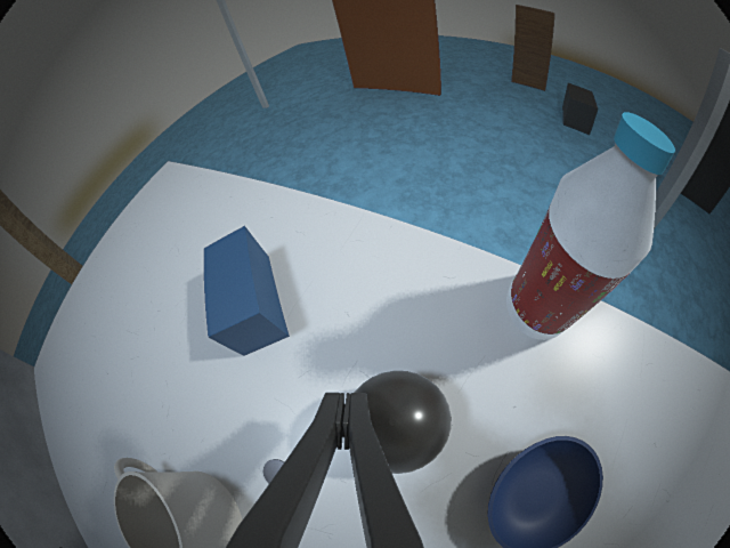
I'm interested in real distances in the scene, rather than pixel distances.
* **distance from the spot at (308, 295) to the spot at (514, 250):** 97.2cm.
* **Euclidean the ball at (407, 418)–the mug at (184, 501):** 17.7cm.
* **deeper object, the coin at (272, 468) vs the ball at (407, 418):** The coin.
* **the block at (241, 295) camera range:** 20.5cm.
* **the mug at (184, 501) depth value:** 11.9cm.
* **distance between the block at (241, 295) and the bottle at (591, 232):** 23.5cm.
